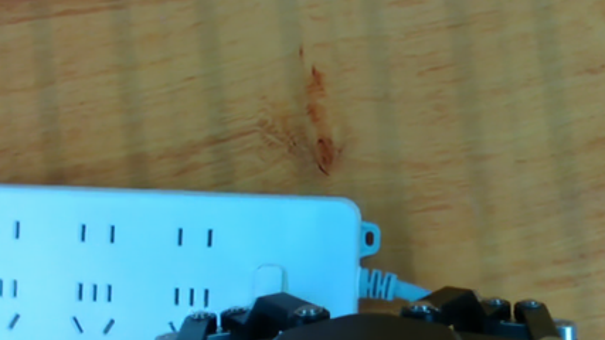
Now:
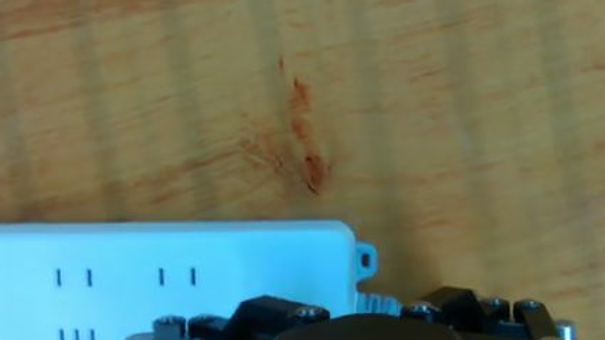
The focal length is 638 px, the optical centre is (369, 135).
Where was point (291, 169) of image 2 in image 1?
[304, 149]
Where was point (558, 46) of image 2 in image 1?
[554, 49]
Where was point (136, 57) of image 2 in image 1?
[169, 40]
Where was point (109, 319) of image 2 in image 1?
[126, 277]
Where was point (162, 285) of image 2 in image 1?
[180, 245]
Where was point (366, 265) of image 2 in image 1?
[369, 243]
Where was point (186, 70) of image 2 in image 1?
[213, 54]
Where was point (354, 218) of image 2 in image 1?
[361, 199]
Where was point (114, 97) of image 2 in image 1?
[145, 75]
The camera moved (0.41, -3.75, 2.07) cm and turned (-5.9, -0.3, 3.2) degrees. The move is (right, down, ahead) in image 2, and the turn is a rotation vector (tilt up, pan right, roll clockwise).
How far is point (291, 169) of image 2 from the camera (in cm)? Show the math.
Match in image 1: (304, 149)
Lens distortion: small
Without the rotation = (304, 149) rotated by (5.9, 0.3, -3.2) degrees = (306, 87)
Disparity in y = 87 - 169 = -82 px
Pixels from centre = 87 - 135 = -48 px
Depth = (focal length · move down - pixels from centre · move ahead) / disparity = (638 · (-3.75) - (-48) · 2.07) / (-82) = (-2392.5 - (-99.36)) / (-82) = -2293.14 / (-82) = 28.0 cm
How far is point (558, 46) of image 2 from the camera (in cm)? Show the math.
Match in image 1: (554, 49)
Lens distortion: small
Without the rotation = (554, 49) rotated by (5.9, 0.3, -3.2) degrees = (554, -30)
Disparity in y = -30 - 46 = -76 px
Pixels from centre = -30 - 135 = -165 px
Depth = (focal length · move down - pixels from centre · move ahead) / disparity = (638 · (-3.75) - (-165) · 2.07) / (-76) = (-2392.5 - (-341.55)) / (-76) = -2050.95 / (-76) = 27.0 cm
